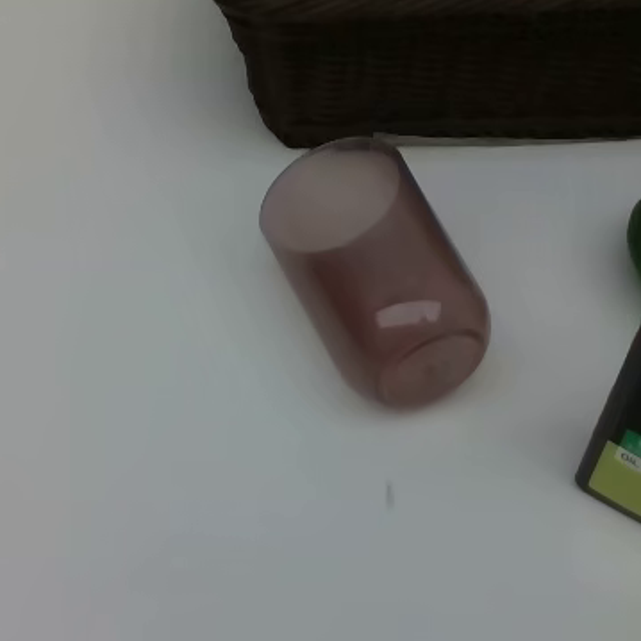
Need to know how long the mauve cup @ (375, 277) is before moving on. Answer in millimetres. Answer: around 113 mm
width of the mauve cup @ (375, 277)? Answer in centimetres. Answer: around 6.1 cm
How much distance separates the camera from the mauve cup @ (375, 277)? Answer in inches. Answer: around 16.1 in
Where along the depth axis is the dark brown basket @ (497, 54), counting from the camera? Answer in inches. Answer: around 18.9 in
